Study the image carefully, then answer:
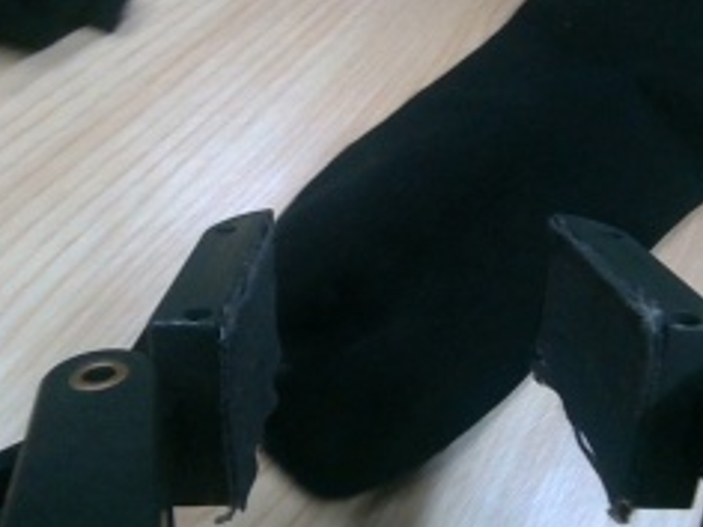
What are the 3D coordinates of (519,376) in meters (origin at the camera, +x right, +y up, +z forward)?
(0.036, -0.024, 0.138)

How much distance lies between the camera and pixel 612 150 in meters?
0.176

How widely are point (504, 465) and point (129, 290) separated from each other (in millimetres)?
85

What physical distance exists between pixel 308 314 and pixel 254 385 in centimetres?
4.8

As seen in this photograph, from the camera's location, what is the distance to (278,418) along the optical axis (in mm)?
125

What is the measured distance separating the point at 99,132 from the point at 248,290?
0.328ft

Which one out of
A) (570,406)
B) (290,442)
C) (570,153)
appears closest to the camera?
(570,406)

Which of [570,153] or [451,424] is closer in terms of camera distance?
[451,424]

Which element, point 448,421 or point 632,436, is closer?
point 632,436

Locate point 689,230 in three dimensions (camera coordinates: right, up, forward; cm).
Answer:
(8.9, 0.9, 16.9)

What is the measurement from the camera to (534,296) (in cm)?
14.9

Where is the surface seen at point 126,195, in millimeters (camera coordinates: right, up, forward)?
(-53, 16, 152)

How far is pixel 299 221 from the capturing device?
0.466 feet

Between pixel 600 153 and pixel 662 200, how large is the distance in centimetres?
2.0

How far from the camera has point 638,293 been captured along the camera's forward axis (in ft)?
0.253

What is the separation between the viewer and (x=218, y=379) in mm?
72

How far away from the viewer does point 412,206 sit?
0.479ft

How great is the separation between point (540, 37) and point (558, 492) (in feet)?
0.446

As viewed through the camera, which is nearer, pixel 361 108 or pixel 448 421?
pixel 448 421

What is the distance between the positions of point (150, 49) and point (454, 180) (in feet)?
0.308

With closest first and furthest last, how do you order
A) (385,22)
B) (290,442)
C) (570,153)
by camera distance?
(290,442) < (570,153) < (385,22)

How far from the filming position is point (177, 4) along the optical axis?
0.191m

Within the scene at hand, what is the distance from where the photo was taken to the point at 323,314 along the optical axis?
13.3cm
